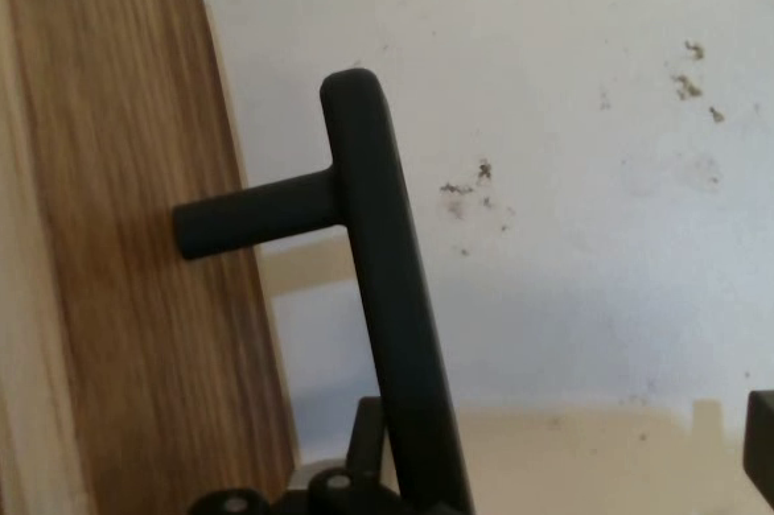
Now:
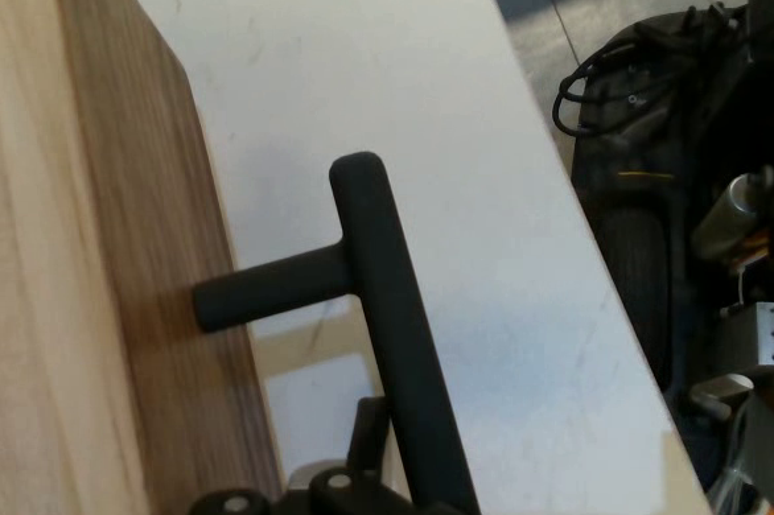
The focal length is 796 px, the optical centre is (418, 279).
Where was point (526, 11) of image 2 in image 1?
out of view
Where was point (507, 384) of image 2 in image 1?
out of view
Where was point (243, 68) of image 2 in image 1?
out of view
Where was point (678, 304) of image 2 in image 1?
out of view
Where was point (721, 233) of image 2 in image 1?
out of view
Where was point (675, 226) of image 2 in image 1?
out of view
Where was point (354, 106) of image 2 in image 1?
out of view
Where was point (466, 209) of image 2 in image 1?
out of view
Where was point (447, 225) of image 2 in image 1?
out of view
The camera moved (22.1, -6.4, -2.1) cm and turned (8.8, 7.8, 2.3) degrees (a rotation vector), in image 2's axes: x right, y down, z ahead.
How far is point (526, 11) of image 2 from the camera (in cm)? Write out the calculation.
In image 1: out of view, so can't triangulate
Depth ≈ 96.8 cm
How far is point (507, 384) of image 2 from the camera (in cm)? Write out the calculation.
In image 1: out of view, so can't triangulate
Depth ≈ 26.2 cm
